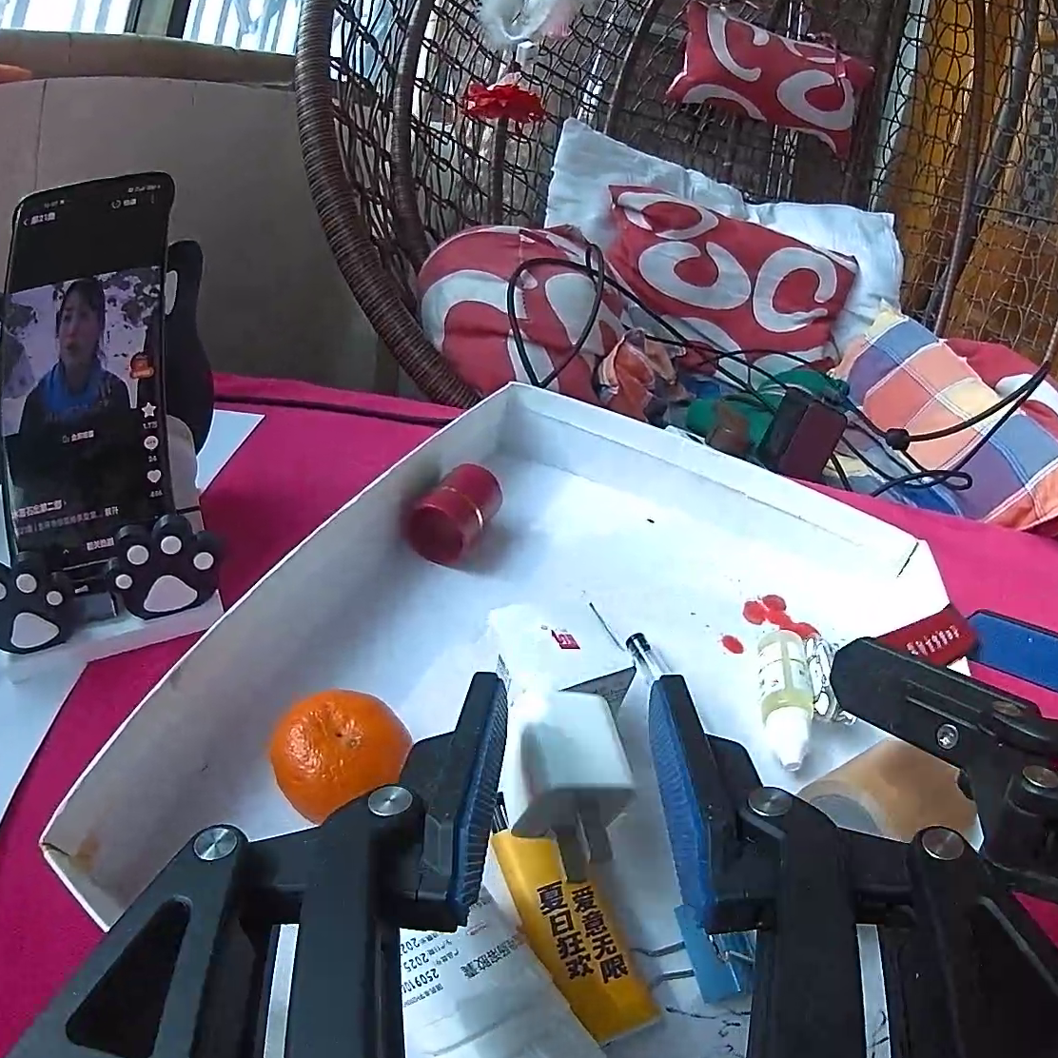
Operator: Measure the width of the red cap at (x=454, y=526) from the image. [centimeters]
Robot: ~3 centimeters
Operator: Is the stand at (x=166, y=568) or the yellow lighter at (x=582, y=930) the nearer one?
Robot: The yellow lighter
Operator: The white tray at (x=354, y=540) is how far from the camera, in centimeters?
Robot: ~21 centimeters
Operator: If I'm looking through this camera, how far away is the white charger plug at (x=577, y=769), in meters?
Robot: ~0.13 meters
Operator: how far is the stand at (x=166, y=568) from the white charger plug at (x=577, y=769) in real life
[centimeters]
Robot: ~15 centimeters
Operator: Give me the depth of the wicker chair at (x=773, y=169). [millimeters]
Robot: ~805 millimeters
